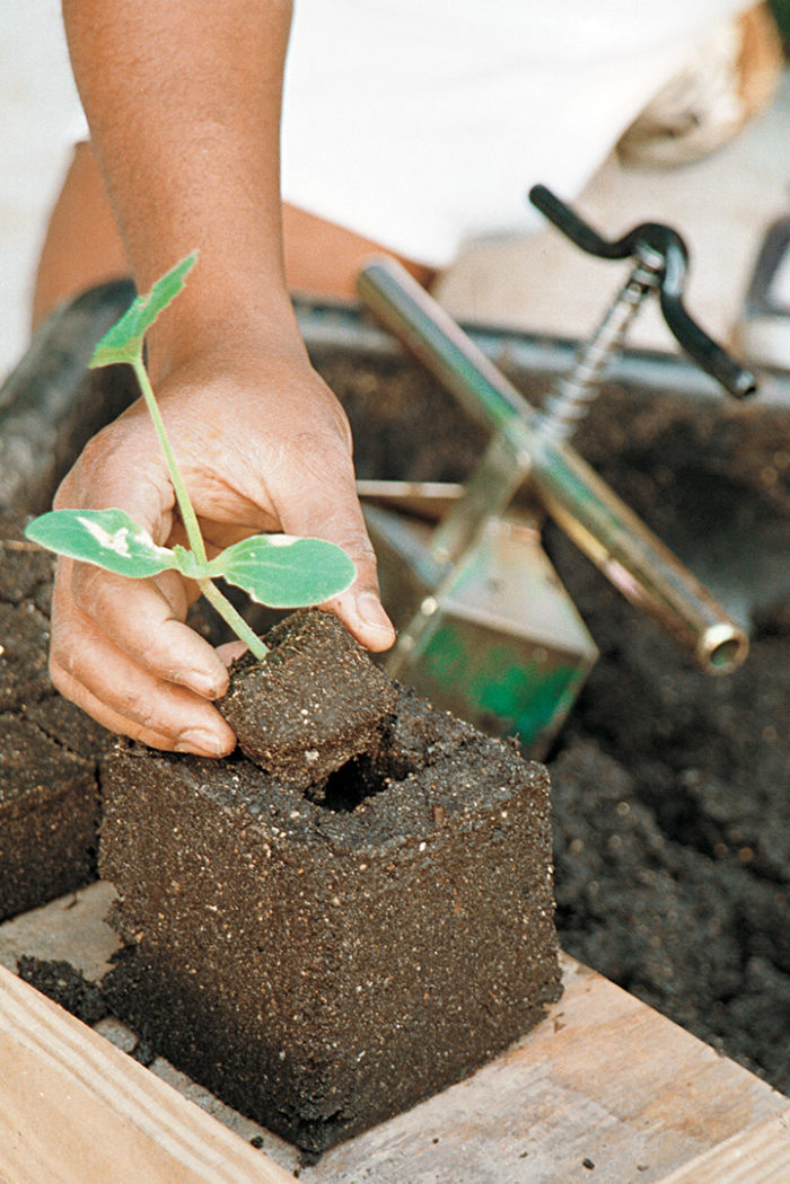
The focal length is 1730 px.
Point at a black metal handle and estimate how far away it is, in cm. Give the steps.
Position in the image: (667, 286)
Opposite edges: (544, 185), (755, 388)
Size in pixels = √((755 - 544)² + (388 - 185)²) = 293 px
True size ≈ 11.0 cm
Distance = focal length × true size / size in pixels = 1730 × 11.0 / 293 = 64.9 cm
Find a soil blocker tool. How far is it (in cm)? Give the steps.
Position in the image: (496, 546)
Opposite edges: (500, 731), (571, 214)
Size in pixels = √((571 - 500)² + (731 - 214)²) = 522 px
True size ≈ 22.1 cm
Distance = focal length × true size / size in pixels = 1730 × 22.1 / 522 = 73.2 cm
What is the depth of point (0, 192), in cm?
83.5
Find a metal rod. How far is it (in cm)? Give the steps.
Position in the image: (556, 473)
Opposite edges: (368, 266), (735, 668)
Size in pixels = √((735 - 368)² + (668 - 266)²) = 544 px
True size ≈ 23.0 cm
Distance = focal length × true size / size in pixels = 1730 × 23.0 / 544 = 73.1 cm
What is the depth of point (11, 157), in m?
0.827
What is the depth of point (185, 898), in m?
0.477
